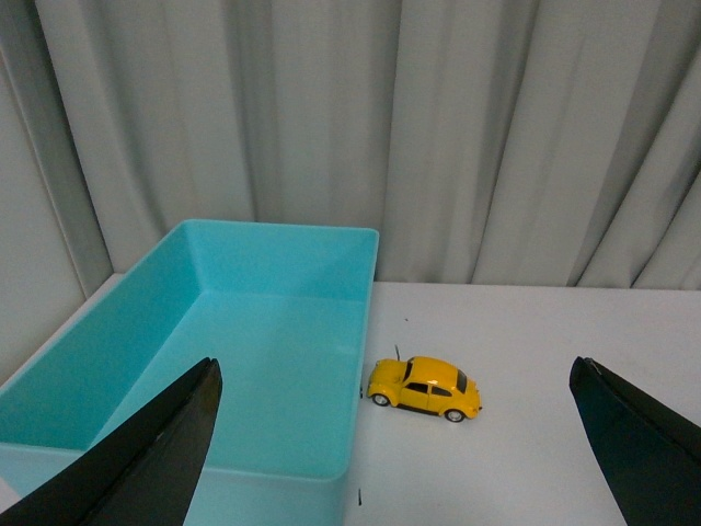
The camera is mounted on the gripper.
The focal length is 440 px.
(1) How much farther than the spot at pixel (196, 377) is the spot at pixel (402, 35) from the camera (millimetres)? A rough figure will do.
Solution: That's about 336 millimetres.
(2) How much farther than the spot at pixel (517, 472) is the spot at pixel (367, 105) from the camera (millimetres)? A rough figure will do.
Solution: That's about 109 millimetres.
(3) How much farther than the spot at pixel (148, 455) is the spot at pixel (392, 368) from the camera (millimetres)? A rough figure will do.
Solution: That's about 351 millimetres.
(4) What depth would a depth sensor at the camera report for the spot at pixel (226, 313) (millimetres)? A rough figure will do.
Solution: Roughly 538 millimetres from the viewpoint.
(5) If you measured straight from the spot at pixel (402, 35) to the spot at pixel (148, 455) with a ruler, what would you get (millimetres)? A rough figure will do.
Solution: Approximately 447 millimetres.
